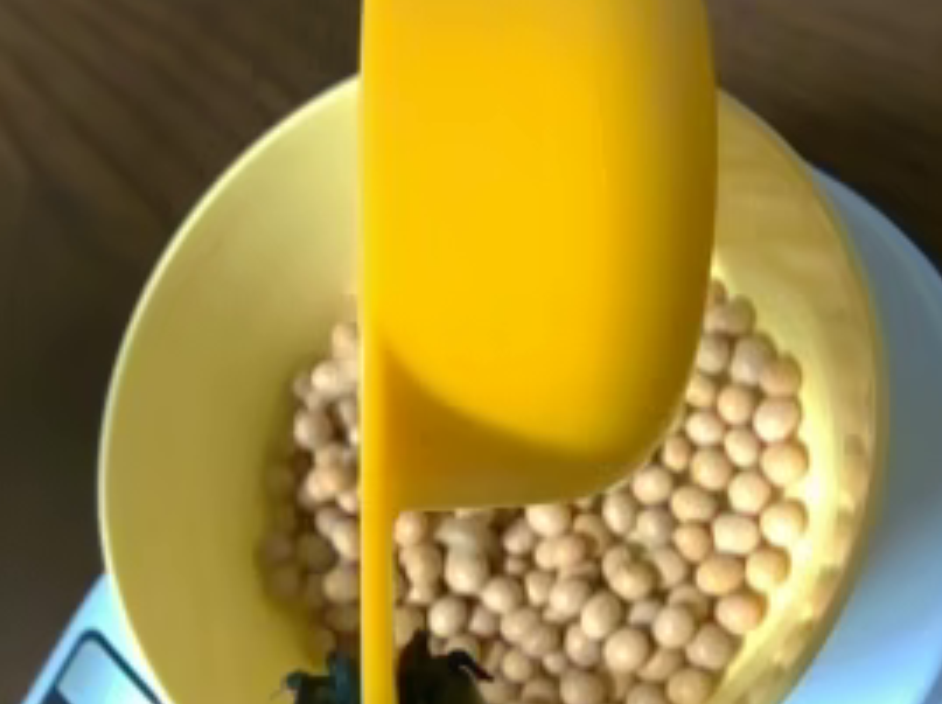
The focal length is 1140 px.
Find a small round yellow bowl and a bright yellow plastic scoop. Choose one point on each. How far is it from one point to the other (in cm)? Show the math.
Small round yellow bowl: at (243, 299), depth ~ 20.2 cm
Bright yellow plastic scoop: at (541, 64), depth ~ 9.5 cm
Offset across the image ~ 3.8 cm
Depth offset = 20.2 - 9.5 = 10.7 cm
Straight-line distance = sqrt(offset across the image**2 + depth offset**2) = sqrt(3.8**2 + 10.7**2) = 11.4 cm
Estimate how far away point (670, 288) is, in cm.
9.6
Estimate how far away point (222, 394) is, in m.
0.201
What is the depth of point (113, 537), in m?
0.182
